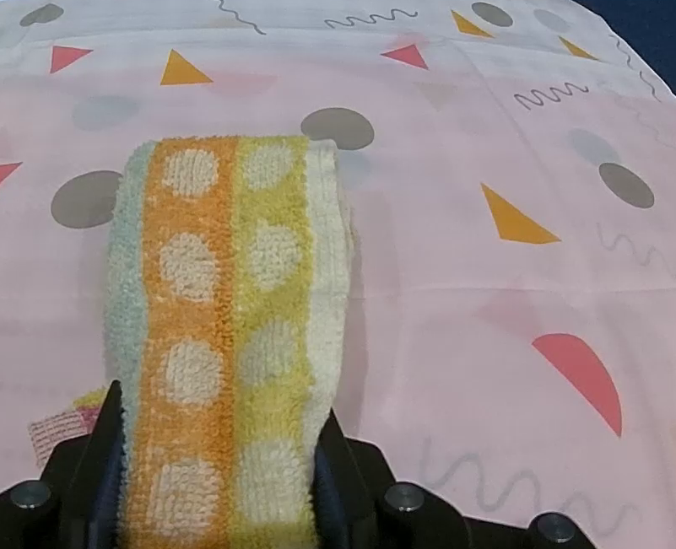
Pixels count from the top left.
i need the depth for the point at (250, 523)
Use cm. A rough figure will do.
8 cm.

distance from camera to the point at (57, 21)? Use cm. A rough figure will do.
26 cm.

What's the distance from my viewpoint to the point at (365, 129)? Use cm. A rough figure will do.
21 cm.

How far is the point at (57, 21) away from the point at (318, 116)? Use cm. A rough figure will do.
19 cm.

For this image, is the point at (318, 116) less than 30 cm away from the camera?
Yes.

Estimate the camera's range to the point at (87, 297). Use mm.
143 mm.

